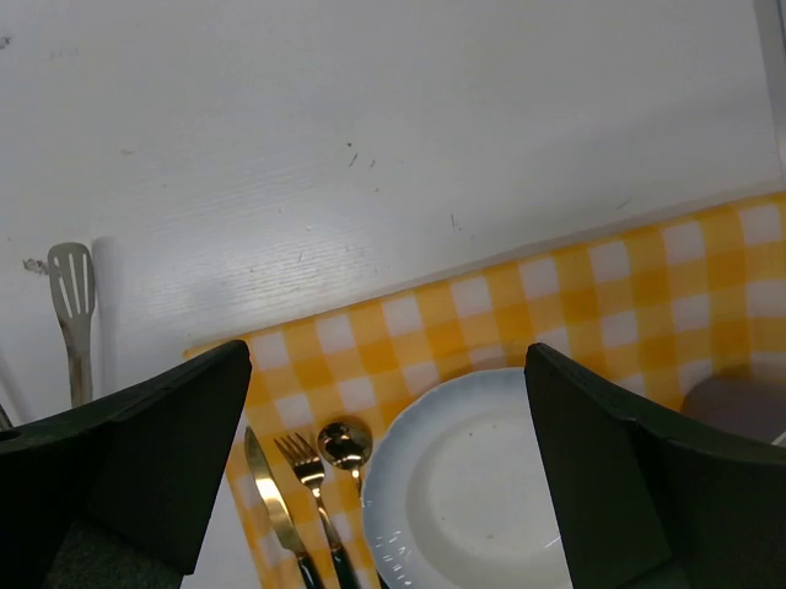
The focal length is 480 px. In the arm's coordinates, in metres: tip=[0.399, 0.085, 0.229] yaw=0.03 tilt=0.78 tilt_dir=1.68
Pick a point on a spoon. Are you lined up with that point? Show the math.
Spoon: at (344, 442)
Spot straight below the gripper: (419, 291)
Gap right in the picture ~ -0.054 m
Gap up in the picture ~ -0.114 m
Picture right, in the arm's axes = (cos(yaw), sin(yaw)) = (cos(0.03), sin(0.03)) = (1.000, 0.030)
Picture up, in the arm's axes = (-sin(yaw), cos(yaw)) = (-0.030, 1.000)
Move = gap right * picture right + gap up * picture up = -0.054 * (1.000, 0.030) + (-0.114) * (-0.030, 1.000) = (-0.051, -0.116) m
New position = tip + move = (0.399, 0.085) + (-0.051, -0.116) = (0.348, -0.031) m
Length of the move = sqrt((-0.051)**2 + (-0.116)**2) = 0.127 m
Lined up (within 0.02 m)? 0.127 >= 0.02, so no
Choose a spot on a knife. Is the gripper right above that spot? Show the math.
Knife: at (273, 502)
Spot straight below the gripper: (419, 291)
Gap right in the picture ~ -0.114 m
Gap up in the picture ~ -0.170 m
Picture right, in the arm's axes = (cos(yaw), sin(yaw)) = (cos(0.03), sin(0.03)) = (1.000, 0.030)
Picture up, in the arm's axes = (-sin(yaw), cos(yaw)) = (-0.030, 1.000)
Move = gap right * picture right + gap up * picture up = -0.114 * (1.000, 0.030) + (-0.170) * (-0.030, 1.000) = (-0.109, -0.173) m
New position = tip + move = (0.399, 0.085) + (-0.109, -0.173) = (0.290, -0.088) m
Length of the move = sqrt((-0.109)**2 + (-0.173)**2) = 0.204 m
Lined up (within 0.02 m)? 0.204 >= 0.02, so no
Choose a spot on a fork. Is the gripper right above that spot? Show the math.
Fork: at (296, 452)
Spot straight below the gripper: (419, 291)
Gap right in the picture ~ -0.094 m
Gap up in the picture ~ -0.127 m
Picture right, in the arm's axes = (cos(yaw), sin(yaw)) = (cos(0.03), sin(0.03)) = (1.000, 0.030)
Picture up, in the arm's axes = (-sin(yaw), cos(yaw)) = (-0.030, 1.000)
Move = gap right * picture right + gap up * picture up = -0.094 * (1.000, 0.030) + (-0.127) * (-0.030, 1.000) = (-0.090, -0.130) m
New position = tip + move = (0.399, 0.085) + (-0.090, -0.130) = (0.309, -0.045) m
Length of the move = sqrt((-0.090)**2 + (-0.130)**2) = 0.158 m
Lined up (within 0.02 m)? 0.158 >= 0.02, so no
